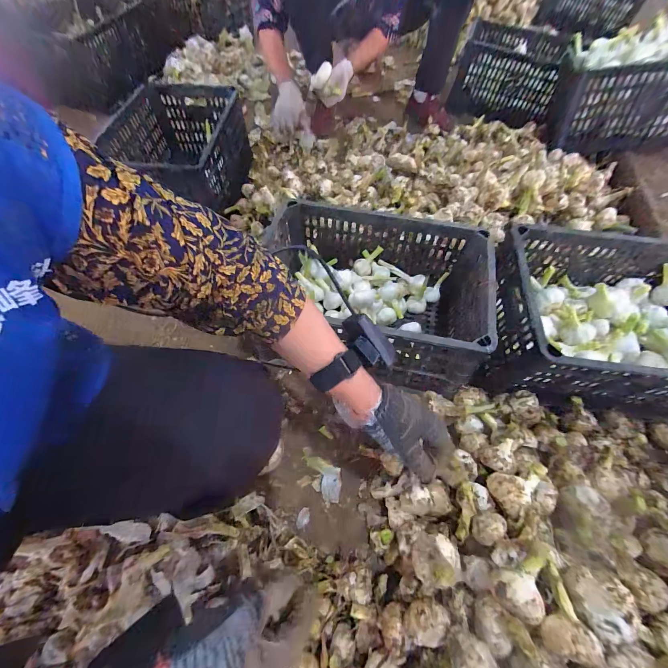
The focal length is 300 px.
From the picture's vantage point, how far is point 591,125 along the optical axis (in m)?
0.950

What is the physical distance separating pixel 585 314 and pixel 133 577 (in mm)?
915

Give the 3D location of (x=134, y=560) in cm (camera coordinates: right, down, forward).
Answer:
(-30.3, 34.3, 45.6)

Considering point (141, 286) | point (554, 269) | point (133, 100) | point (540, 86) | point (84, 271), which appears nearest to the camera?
point (84, 271)

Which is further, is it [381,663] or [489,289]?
[489,289]

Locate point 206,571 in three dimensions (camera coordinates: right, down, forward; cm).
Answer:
(-19.9, 37.3, 47.1)

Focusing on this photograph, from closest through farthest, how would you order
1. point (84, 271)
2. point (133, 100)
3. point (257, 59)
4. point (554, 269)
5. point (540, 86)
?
point (84, 271), point (554, 269), point (133, 100), point (540, 86), point (257, 59)

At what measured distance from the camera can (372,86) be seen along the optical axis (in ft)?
4.470

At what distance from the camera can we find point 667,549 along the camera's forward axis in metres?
0.458

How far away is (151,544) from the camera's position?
18.91 inches

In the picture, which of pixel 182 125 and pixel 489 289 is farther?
pixel 182 125

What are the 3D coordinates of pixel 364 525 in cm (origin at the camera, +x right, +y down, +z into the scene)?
(5.3, 33.5, 52.5)

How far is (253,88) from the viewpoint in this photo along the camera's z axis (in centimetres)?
126.4

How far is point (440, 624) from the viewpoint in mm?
365

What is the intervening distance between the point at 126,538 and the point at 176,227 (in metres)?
0.514

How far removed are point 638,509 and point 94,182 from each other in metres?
0.736

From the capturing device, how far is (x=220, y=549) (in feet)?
1.612

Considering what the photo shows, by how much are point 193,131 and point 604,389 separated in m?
1.344

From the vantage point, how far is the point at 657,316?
0.627 meters

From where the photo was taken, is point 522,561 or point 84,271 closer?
point 84,271

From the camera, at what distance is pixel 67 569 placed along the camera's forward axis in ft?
1.460

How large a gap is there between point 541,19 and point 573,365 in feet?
7.055

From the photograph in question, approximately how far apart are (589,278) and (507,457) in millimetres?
479
